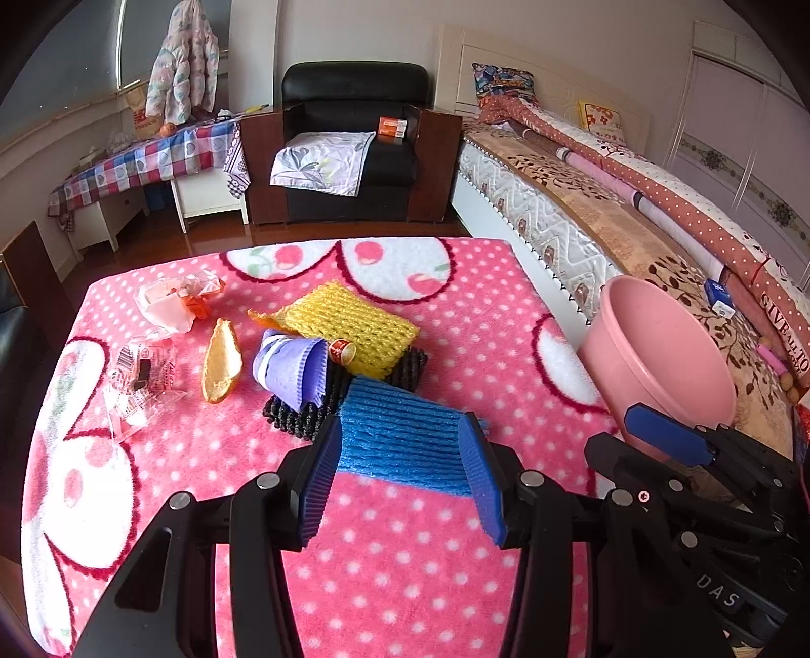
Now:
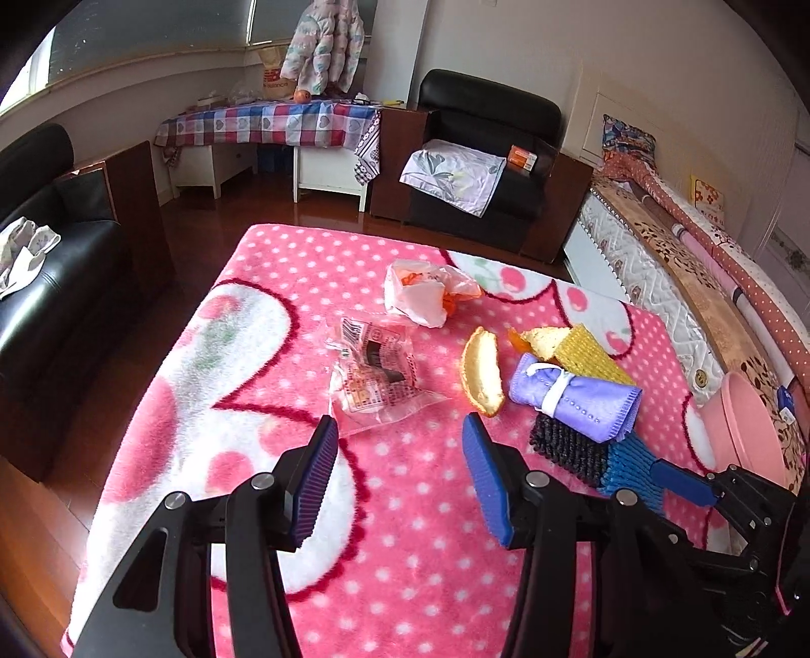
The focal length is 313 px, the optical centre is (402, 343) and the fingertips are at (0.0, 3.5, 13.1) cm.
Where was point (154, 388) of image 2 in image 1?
[34, 437]
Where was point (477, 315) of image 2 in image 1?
[243, 304]
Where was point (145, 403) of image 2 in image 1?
[31, 449]
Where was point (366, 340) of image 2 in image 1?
[139, 360]
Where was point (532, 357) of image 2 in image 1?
[271, 332]
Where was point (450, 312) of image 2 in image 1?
[200, 313]
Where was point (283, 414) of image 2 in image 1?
[96, 434]
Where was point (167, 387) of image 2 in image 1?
[40, 434]
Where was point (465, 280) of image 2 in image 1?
[210, 279]
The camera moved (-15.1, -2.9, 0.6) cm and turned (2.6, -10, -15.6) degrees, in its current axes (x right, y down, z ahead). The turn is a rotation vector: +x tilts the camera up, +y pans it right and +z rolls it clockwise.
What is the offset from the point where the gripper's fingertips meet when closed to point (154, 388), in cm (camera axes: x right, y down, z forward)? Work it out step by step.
Same point in image 1: (34, 437)
Lens distortion: too large to triangulate
Depth by eye ≈ 16.0 cm
Right of the camera ≈ -16.8 cm
Down from the camera ≈ 3.1 cm
From the fingertips = (right, down, depth) − fingertips = (-16.8, 3.1, 16.0) − (0.0, 3.5, 13.1) = (-16.8, -0.4, 2.9) cm
Is that point where the fingertips would close? no
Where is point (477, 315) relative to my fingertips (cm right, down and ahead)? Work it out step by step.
Same point in image 1: (243, 304)
Lens distortion: too large to triangulate
Depth by eye ≈ 27.1 cm
Right of the camera = (x − centre x) × depth / focal length = (477 − 402) × 27.1 / 313 = 6.5 cm
Down from the camera = (y − centre y) × depth / focal length = (315 − 343) × 27.1 / 313 = -2.4 cm
From the fingertips = (right, down, depth) − fingertips = (6.5, -2.4, 27.1) − (0.0, 3.5, 13.1) = (6.5, -5.9, 14.0) cm
Is that point where the fingertips would close? no
